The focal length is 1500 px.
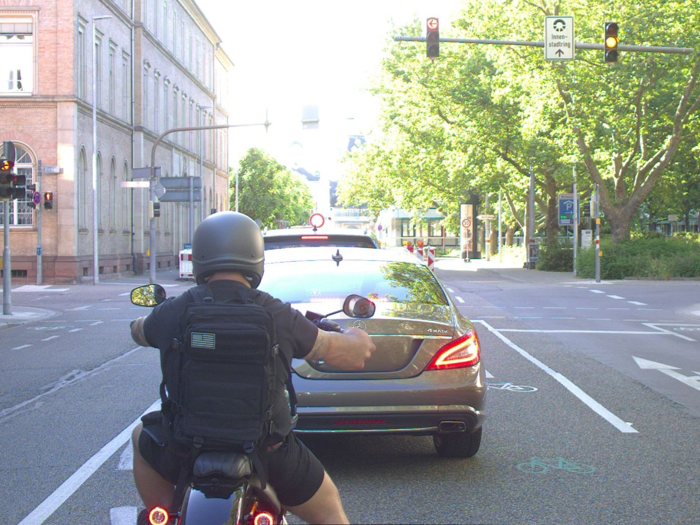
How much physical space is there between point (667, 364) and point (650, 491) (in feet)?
31.3

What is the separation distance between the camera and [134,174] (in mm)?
57810

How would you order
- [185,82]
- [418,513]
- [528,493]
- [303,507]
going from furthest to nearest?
[185,82]
[528,493]
[418,513]
[303,507]

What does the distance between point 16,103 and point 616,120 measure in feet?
75.5

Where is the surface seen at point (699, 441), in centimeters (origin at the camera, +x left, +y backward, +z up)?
(-266, -1136, -135)

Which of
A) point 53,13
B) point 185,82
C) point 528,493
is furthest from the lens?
point 185,82

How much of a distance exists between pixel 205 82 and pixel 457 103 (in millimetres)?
13572

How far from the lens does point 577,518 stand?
8.24m

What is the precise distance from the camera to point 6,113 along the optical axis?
48.5 meters

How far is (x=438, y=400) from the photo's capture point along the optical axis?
907 cm

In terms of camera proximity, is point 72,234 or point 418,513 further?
point 72,234

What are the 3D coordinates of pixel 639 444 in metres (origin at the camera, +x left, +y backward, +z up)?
(-2.15, -11.10, -1.34)

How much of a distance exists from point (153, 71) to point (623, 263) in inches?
804

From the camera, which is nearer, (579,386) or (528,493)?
(528,493)

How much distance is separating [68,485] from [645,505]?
356 cm

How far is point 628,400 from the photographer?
14146 mm

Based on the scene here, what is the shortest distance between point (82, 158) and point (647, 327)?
26452 mm

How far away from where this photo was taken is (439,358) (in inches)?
365

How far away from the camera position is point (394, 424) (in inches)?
355

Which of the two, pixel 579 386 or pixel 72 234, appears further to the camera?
pixel 72 234

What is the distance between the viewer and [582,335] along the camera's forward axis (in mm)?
23697

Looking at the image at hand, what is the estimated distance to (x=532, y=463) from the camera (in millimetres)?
10136

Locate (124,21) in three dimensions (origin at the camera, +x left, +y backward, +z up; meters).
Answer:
(8.34, -55.39, 8.85)
